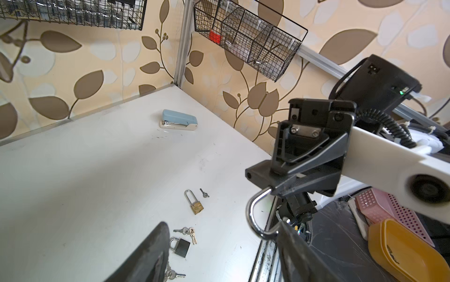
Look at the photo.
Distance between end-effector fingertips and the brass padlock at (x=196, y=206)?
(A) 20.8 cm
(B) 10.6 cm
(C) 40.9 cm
C
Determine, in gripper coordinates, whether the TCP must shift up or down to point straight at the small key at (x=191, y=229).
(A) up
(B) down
B
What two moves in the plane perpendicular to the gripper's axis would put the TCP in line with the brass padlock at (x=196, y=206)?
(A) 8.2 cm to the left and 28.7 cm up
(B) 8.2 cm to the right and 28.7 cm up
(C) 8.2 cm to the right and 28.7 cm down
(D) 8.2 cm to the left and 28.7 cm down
D
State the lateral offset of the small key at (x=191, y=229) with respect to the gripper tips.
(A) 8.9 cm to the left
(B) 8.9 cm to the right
A
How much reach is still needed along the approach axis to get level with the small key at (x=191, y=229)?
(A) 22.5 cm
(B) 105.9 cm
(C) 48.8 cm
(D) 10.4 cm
A
